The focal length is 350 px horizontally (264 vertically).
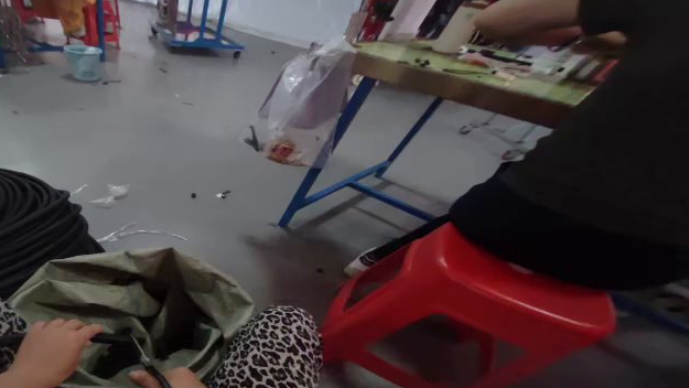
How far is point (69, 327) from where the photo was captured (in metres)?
0.324

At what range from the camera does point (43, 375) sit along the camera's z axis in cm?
25.0

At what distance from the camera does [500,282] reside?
781 millimetres

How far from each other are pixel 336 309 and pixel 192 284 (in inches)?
17.08

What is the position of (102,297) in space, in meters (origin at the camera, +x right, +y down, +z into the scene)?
(-0.469, 0.279, 0.570)

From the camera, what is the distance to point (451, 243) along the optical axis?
0.849 m

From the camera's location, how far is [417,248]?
0.877 meters

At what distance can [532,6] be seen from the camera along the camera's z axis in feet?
2.350

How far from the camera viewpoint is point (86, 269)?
62.3 centimetres

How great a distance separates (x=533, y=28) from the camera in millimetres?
784

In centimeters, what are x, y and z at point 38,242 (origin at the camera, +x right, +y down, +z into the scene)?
(-65.8, 13.2, 59.1)

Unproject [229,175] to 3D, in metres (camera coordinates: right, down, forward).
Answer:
(-0.542, -0.136, 1.710)

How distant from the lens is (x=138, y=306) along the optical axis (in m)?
0.667

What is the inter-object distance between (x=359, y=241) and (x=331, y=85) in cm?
81.1
